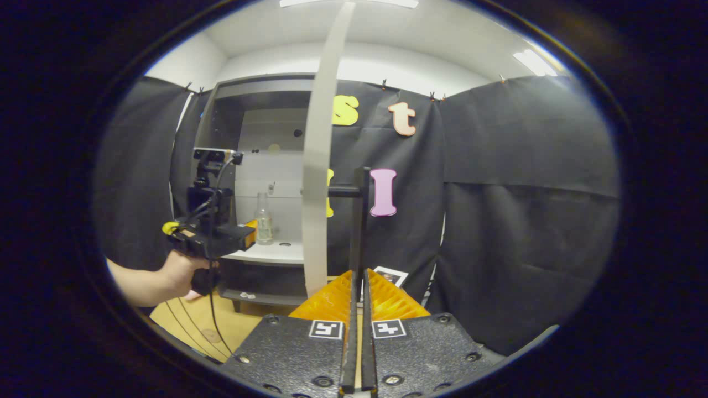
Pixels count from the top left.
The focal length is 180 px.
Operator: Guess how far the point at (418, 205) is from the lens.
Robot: 1021 mm
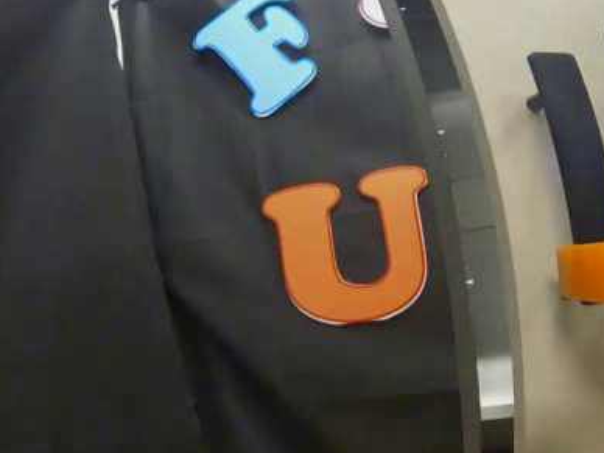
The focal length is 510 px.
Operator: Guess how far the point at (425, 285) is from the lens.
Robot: 823 mm
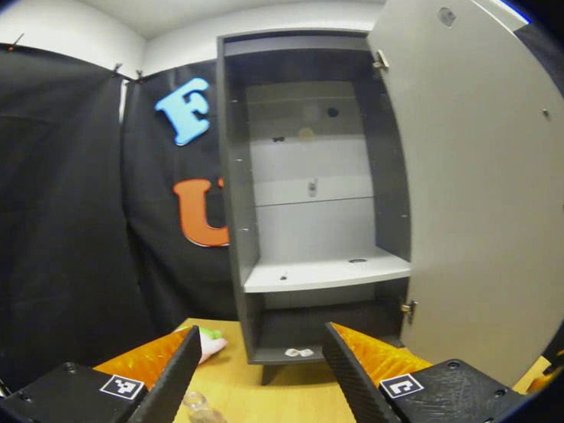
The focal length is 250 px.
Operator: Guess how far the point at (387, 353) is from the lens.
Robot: 94 mm
